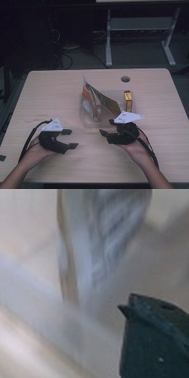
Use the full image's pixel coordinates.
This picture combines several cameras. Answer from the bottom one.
Question: Of point <81, 199> and point <19, 332>, which has the smaller depth? Format: JSON
Answer: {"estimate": "point <81, 199>"}

Question: Depth-wise, point <55, 373> or point <186, 270>: which comes first? Format: JSON
Answer: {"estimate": "point <55, 373>"}

Question: What's the depth to point <30, 332>? Answer in millimeters. Format: JSON
Answer: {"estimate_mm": 218}

Question: Order point <166, 265> and point <45, 375> by distance to the camera: which is closest? Format: JSON
Answer: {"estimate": "point <45, 375>"}

Question: Measure point <55, 373> to point <186, 270>, straight line. Answer in millimeters. Format: JSON
Answer: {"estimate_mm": 108}

Question: What is the Euclidean distance between point <81, 199> and point <45, 375>? Answer in millimeters. Format: JSON
Answer: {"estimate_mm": 91}

